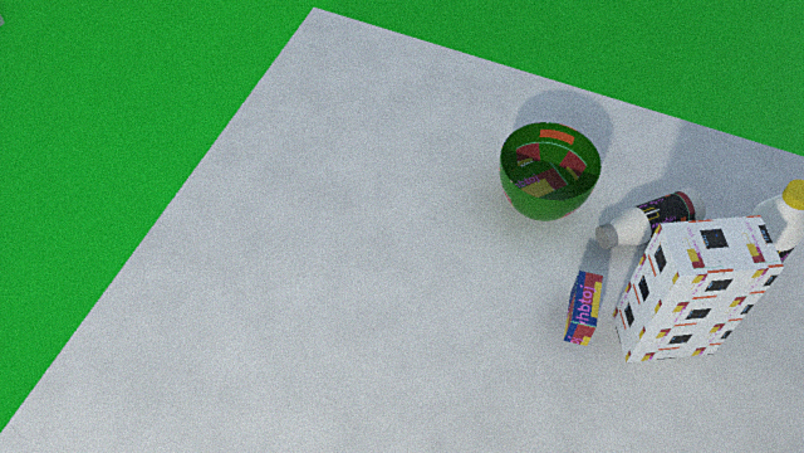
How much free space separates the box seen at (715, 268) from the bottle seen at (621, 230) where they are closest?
3.1 inches
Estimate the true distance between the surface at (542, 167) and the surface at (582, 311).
9.4 inches
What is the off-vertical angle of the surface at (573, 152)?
13°
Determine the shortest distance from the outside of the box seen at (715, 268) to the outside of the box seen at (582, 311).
0.9 inches
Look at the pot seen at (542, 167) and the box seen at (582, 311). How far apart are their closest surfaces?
3.4 inches
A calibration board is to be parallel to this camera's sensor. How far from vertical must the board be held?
56°
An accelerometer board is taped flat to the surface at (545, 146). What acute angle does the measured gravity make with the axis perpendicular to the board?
74°
